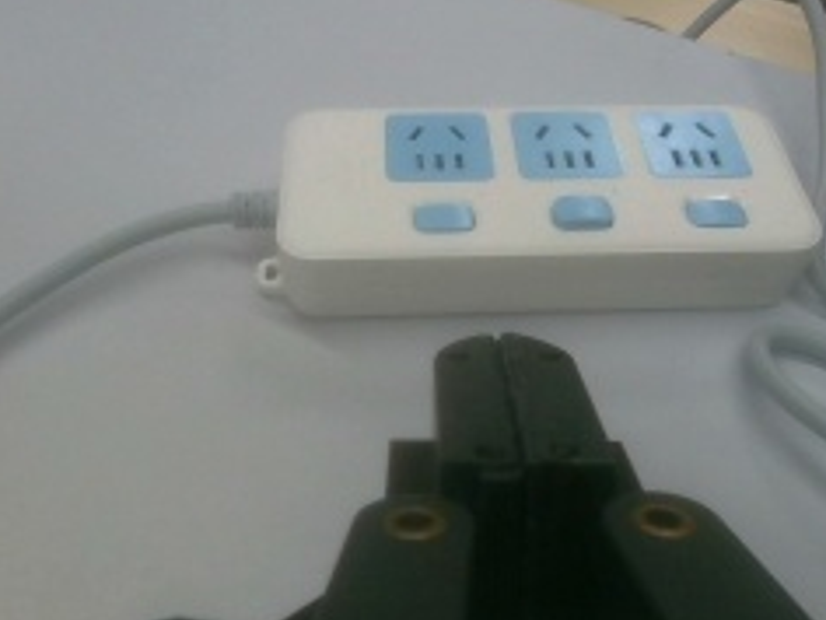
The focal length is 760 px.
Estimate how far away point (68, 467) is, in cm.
21.0
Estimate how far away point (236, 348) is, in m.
0.235
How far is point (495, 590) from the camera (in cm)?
8.3
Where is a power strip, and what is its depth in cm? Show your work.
Position in the image: (547, 204)
Endpoints: (281, 213), (812, 206)
Apparent size = sqrt((812 - 281)^2 + (213 - 206)^2) = 531 px
Actual size: about 16.4 cm
Distance = focal length * actual size / apparent size = 760 * 16.4 / 531 = 23.5 cm
